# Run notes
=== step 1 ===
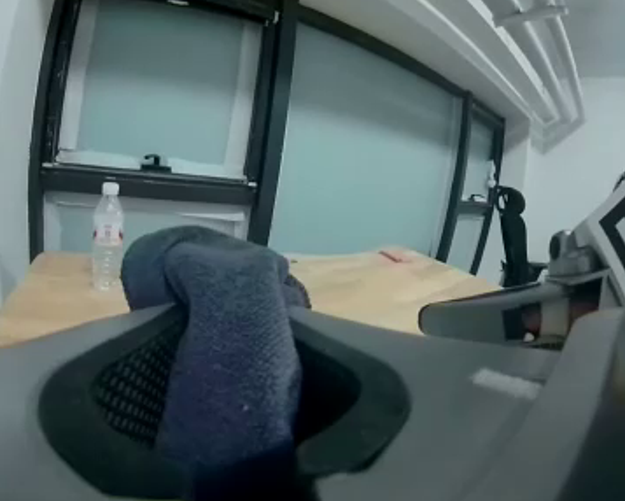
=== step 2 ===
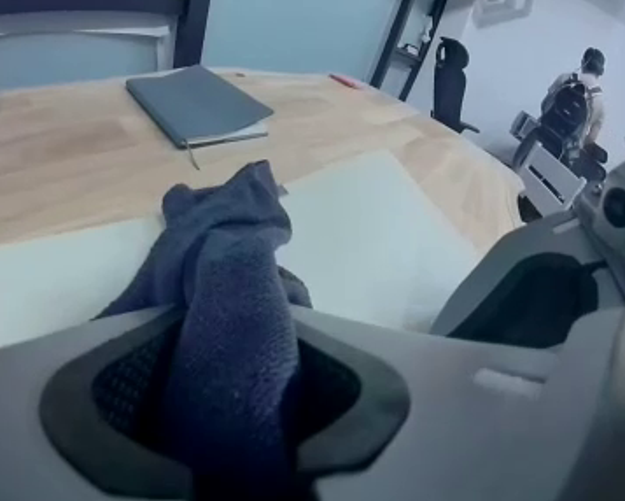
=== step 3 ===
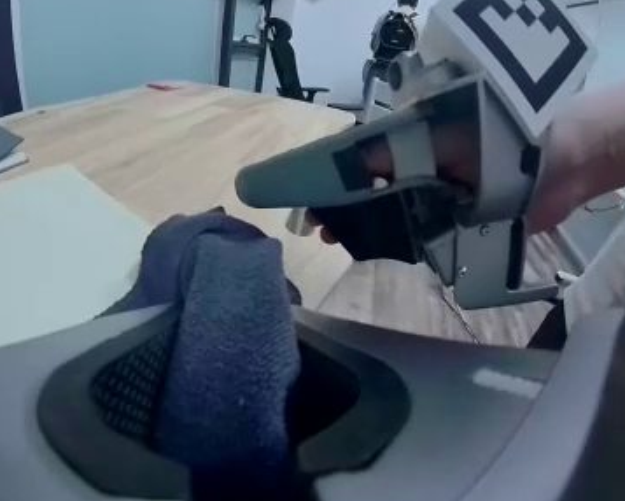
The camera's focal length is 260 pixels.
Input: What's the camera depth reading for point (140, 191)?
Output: 26.6 centimetres
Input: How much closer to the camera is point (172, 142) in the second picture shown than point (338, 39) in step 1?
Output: 88.4 centimetres
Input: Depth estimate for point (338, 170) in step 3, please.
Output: 12.4 centimetres
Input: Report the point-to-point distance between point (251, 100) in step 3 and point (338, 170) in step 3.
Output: 77.6 centimetres
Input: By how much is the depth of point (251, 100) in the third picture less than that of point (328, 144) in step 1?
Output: 57.4 centimetres
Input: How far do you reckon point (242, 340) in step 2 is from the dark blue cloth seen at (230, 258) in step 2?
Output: 3.1 centimetres
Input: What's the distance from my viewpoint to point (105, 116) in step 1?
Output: 68.4 centimetres
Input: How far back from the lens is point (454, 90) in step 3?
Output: 9.6 centimetres
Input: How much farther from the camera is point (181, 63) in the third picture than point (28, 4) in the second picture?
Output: 105.2 centimetres
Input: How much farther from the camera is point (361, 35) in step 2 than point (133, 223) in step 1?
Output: 53.0 centimetres
